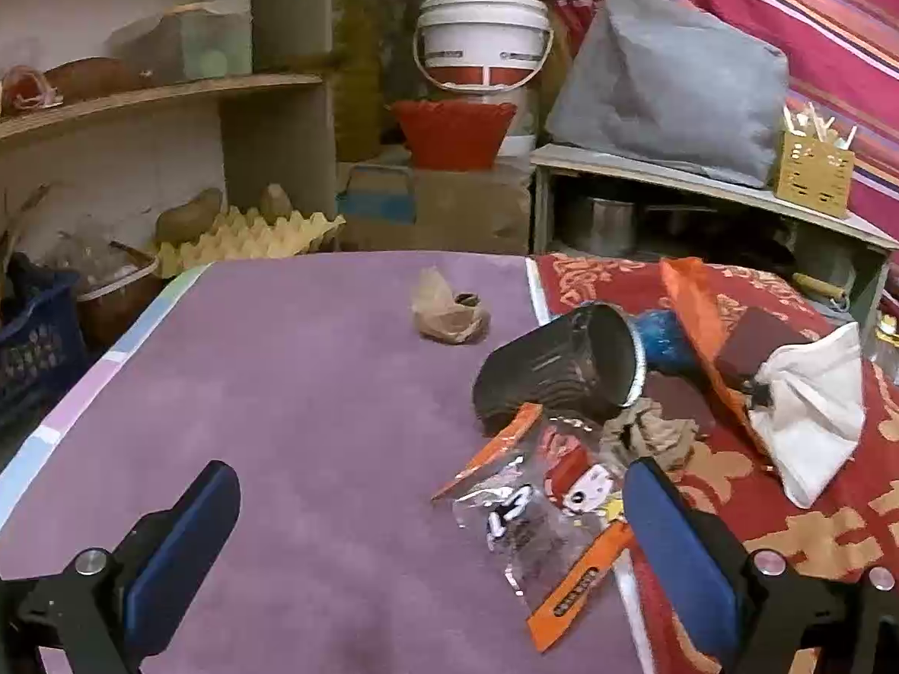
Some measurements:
At which pixel can you see a crumpled brown paper, and how far away, in inches?
447,309, 13.2 inches
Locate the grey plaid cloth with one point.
I don't see a grey plaid cloth.
Give the pixel coordinates of the white bucket.
482,39
